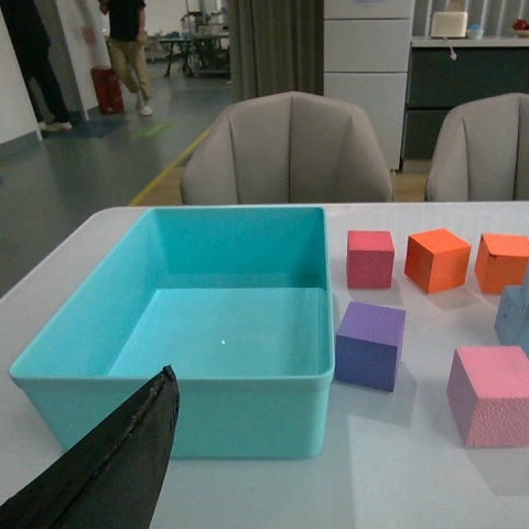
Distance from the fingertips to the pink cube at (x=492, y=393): 0.290 meters.
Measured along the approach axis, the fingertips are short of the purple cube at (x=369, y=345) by 0.241 meters.
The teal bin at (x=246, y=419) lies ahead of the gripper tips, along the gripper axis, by 0.156 meters.
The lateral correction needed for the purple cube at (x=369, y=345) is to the right.
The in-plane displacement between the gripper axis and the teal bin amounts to 0.054 meters to the left and 0.195 meters down.
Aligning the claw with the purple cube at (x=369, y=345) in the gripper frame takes 0.050 meters to the right and 0.194 meters down.
